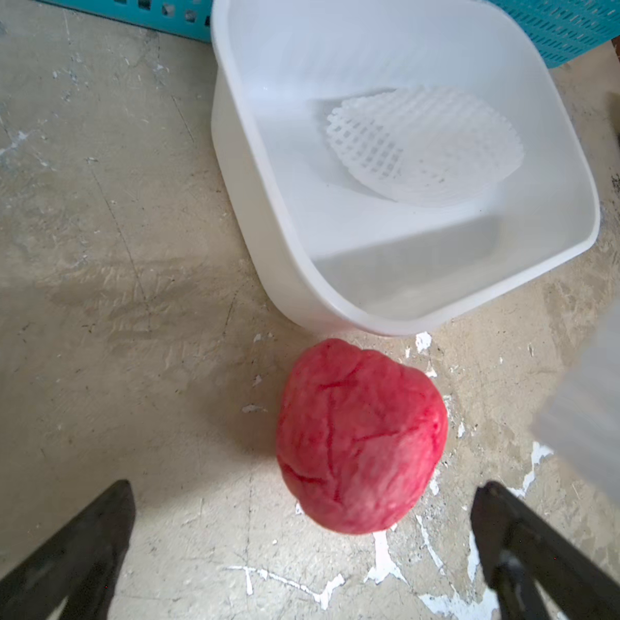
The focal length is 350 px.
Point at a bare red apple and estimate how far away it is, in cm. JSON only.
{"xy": [359, 437], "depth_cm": 12.2}
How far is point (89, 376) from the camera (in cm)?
14.2
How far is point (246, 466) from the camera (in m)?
0.16
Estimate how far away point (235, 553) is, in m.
0.15
